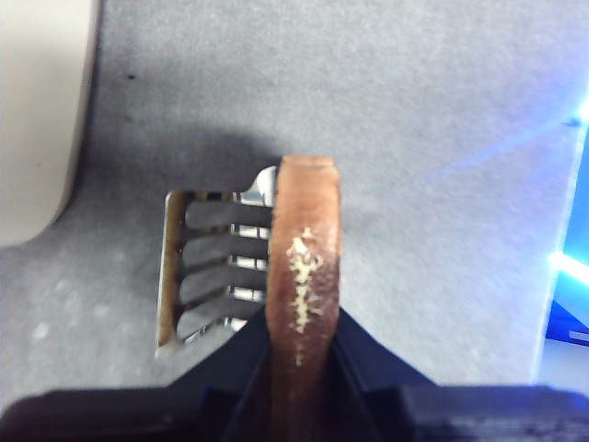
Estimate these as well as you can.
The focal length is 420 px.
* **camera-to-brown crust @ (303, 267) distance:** 4 in
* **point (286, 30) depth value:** 9 in
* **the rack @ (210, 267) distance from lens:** 10 in
